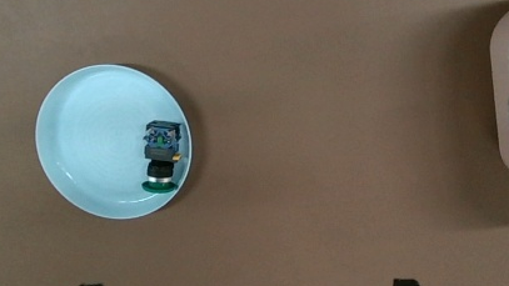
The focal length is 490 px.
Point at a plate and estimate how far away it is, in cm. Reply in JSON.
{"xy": [94, 116], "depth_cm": 56.6}
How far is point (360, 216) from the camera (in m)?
0.572
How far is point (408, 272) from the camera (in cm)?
58.1
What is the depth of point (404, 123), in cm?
54.6
